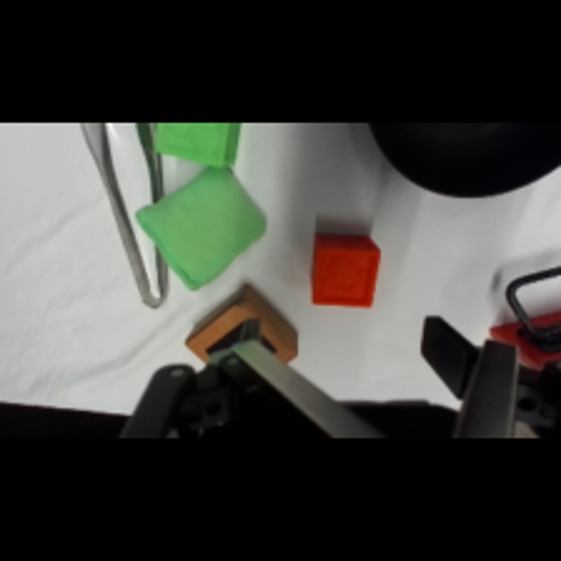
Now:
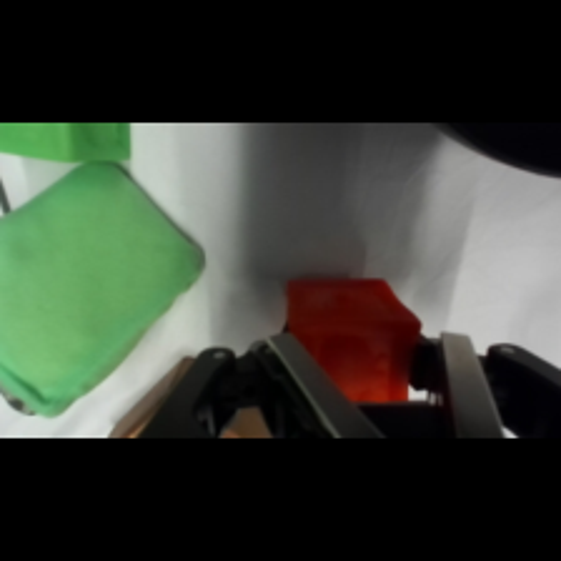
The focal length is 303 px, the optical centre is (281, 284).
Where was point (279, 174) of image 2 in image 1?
[315, 179]
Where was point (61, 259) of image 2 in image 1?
[202, 214]
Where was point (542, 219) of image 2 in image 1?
[467, 218]
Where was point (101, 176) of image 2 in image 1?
[221, 173]
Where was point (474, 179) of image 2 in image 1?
[427, 191]
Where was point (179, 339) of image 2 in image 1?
[244, 272]
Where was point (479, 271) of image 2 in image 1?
[428, 247]
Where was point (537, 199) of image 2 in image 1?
[464, 206]
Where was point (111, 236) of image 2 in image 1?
[224, 205]
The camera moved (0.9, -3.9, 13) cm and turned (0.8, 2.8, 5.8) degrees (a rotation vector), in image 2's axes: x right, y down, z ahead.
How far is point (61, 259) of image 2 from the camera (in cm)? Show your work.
In image 1: (202, 214)
Lens distortion: small
Without the rotation = (202, 214) rotated by (-0.8, -2.8, -5.8) degrees = (180, 227)
Disparity in x = 180 - 61 = 119 px
Pixels from centre = 180 - 281 = -101 px
Depth = (focal length * move right - pixels from centre * move ahead) / disparity = (303 * 0.9 - (-101) * 13) / 119 = (272.7 - (-1313)) / 119 = 1585.7 / 119 = 13.3 cm
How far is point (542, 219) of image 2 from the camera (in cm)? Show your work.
In image 1: (467, 218)
Lens distortion: small
Without the rotation = (467, 218) rotated by (-0.8, -2.8, -5.8) degrees = (440, 207)
Disparity in x = 440 - 542 = -102 px
Pixels from centre = 440 - 281 = 159 px
Depth = (focal length * move right - pixels from centre * move ahead) / disparity = (303 * 0.9 - 159 * 13) / (-102) = (272.7 - 2067) / (-102) = -1794.3 / (-102) = 17.6 cm
